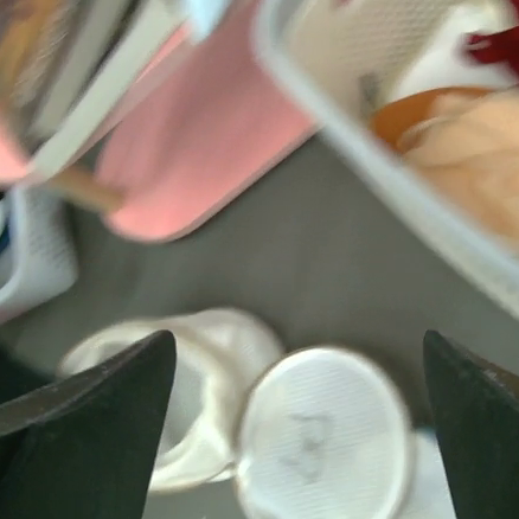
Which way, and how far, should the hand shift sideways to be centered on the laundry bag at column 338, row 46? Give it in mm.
right 25 mm
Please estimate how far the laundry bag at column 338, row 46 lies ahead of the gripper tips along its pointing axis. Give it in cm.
27.3 cm
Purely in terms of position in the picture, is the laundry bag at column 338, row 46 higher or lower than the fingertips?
higher
